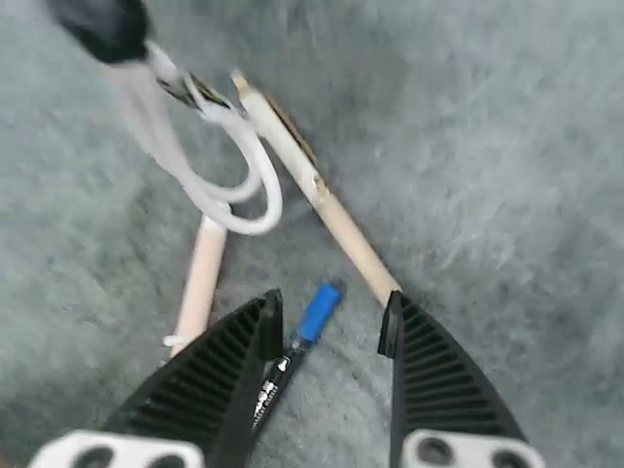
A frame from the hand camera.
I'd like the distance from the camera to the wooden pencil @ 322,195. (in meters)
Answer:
About 0.202 meters
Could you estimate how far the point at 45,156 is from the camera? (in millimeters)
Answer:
About 232 millimeters
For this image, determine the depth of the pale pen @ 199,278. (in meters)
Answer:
About 0.201 meters
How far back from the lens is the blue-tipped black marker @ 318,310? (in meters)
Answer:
About 0.198 meters
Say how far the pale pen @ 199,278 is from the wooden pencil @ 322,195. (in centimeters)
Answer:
About 6.8 centimeters
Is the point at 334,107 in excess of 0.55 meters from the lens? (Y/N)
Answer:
N
